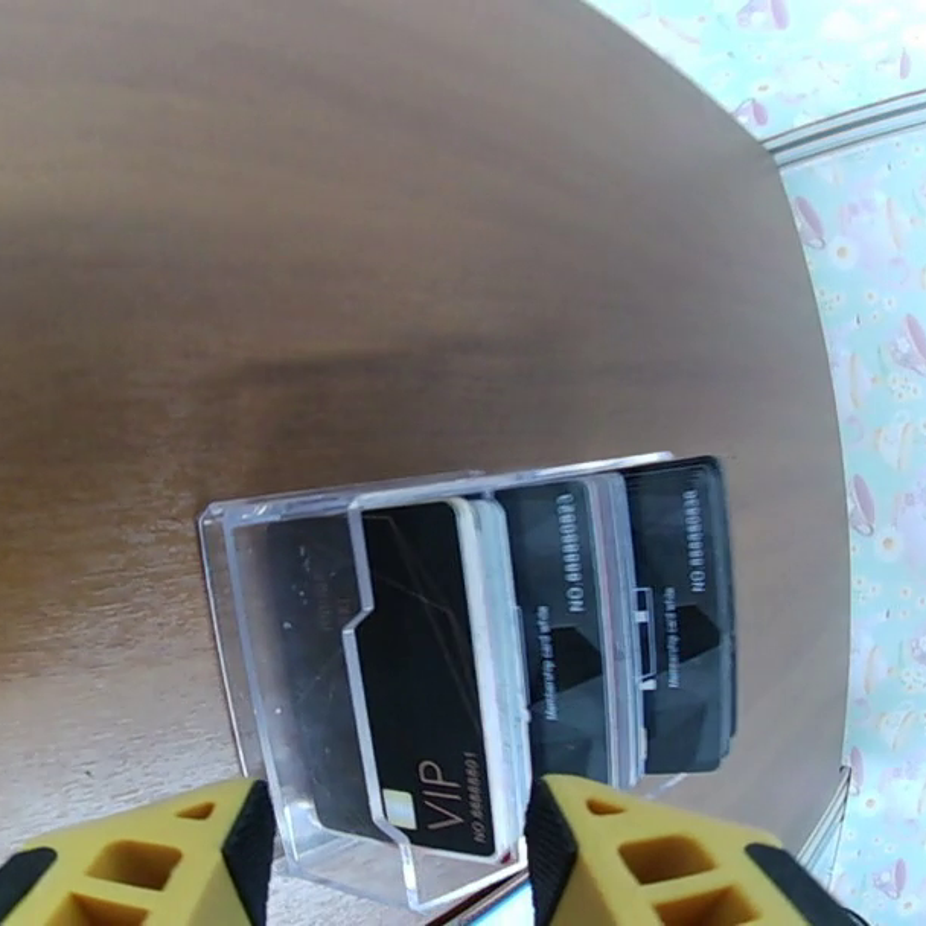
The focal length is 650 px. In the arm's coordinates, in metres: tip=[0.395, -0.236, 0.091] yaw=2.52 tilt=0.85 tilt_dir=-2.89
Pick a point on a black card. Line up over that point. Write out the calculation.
Black card: pixel (413, 645)
Spot straight below the gripper: (232, 703)
Offset right in the picture: about 0.025 m
Offset up in the picture: about 0.019 m
Picture right, in the arm's axes = (cos(yaw), sin(yaw)) = (cos(2.52), sin(2.52)) = (-0.813, 0.582)
Picture up, in the arm's axes = (-sin(yaw), cos(yaw)) = (-0.582, -0.813)
Move = offset right * picture right + offset up * picture up = 0.025 * (-0.813, 0.582) + 0.019 * (-0.582, -0.813) = (-0.031, -0.001) m
New position = tip + move = (0.395, -0.236) + (-0.031, -0.001) = (0.364, -0.237) m
Length of the move = sqrt((-0.031)^2 + (-0.001)^2) = 0.031 m
Already lined up (within 0.02 m)? 0.031 >= 0.02, so no
